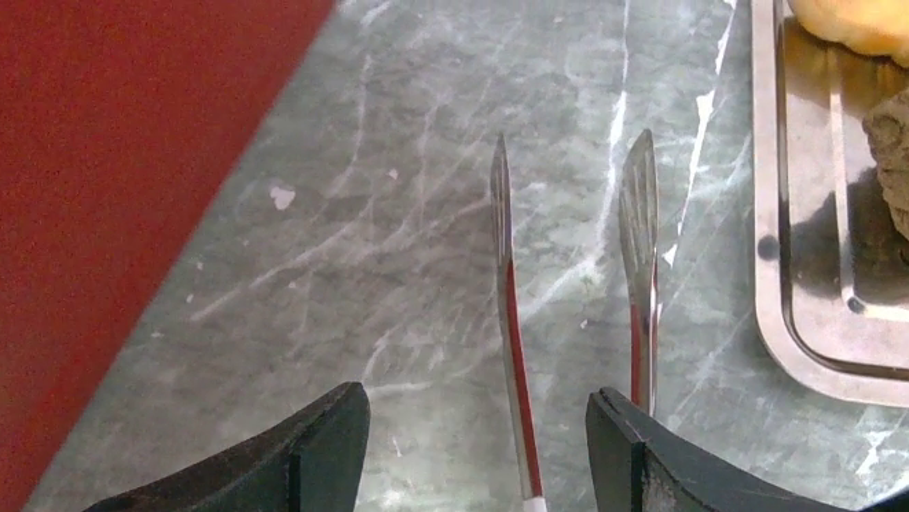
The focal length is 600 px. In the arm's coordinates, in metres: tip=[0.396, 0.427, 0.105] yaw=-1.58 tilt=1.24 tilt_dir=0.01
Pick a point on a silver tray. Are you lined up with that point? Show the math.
Silver tray: pixel (898, 326)
Spot straight below the gripper: (496, 460)
Gap right in the picture ≈ 0.169 m
Gap up in the picture ≈ 0.054 m
Picture right, in the arm's axes = (cos(yaw), sin(yaw)) = (cos(-1.58), sin(-1.58)) = (-0.009, -1.000)
Picture up, in the arm's axes = (-sin(yaw), cos(yaw)) = (1.000, -0.009)
Move = gap right × picture right + gap up × picture up = 0.169 × (-0.009, -1.000) + 0.054 × (1.000, -0.009) = (0.052, -0.169) m
Target = tip + move = (0.396, 0.427) + (0.052, -0.169) = (0.448, 0.258) m
Distance to move = √(0.052² + (-0.169)²) = 0.177 m
Lined up (within 0.02 m)? 0.177 ≥ 0.02, so no
